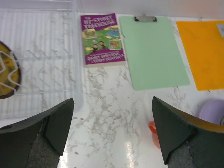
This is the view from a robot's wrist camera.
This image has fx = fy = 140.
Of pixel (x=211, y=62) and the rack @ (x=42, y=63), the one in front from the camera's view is the rack @ (x=42, y=63).
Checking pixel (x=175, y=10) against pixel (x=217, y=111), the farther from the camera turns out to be pixel (x=175, y=10).
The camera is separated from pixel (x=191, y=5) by 0.55 metres.
